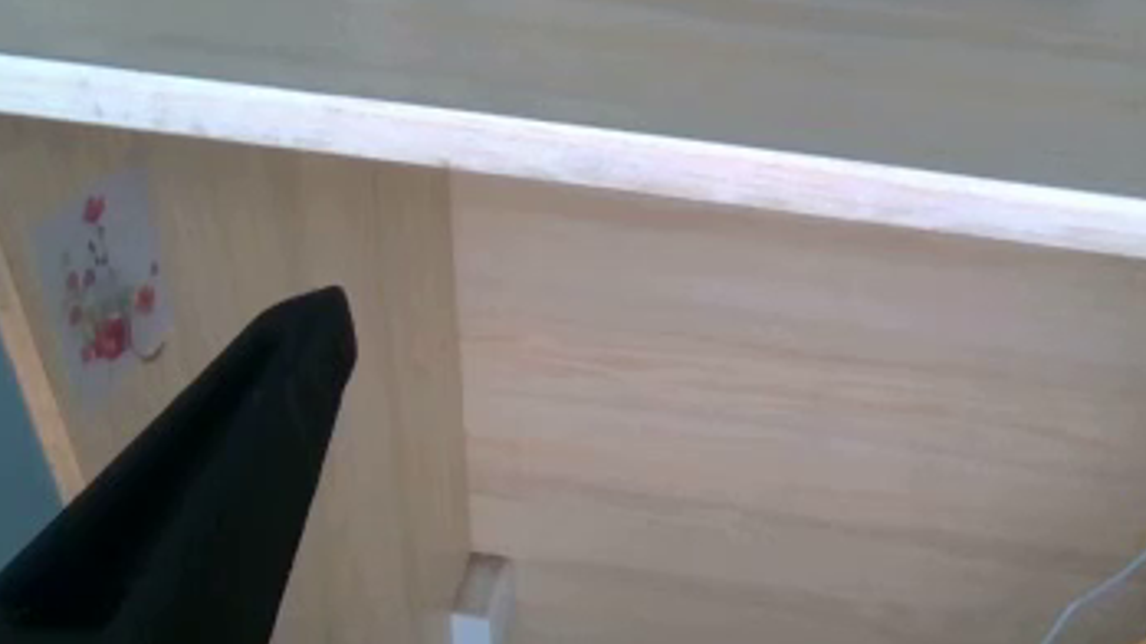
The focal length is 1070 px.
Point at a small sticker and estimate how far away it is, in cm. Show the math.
Position in the image: (96, 244)
Opposite edges: (47, 299), (159, 274)
Size in pixels = √((159 - 47)² + (299 - 274)²) = 115 px
Real size ≈ 5.0 cm
Distance = focal length · real size / size in pixels = 1070 · 5.0 / 115 = 46.5 cm
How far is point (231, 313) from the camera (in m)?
0.537
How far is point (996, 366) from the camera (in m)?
0.856
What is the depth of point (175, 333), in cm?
49.7
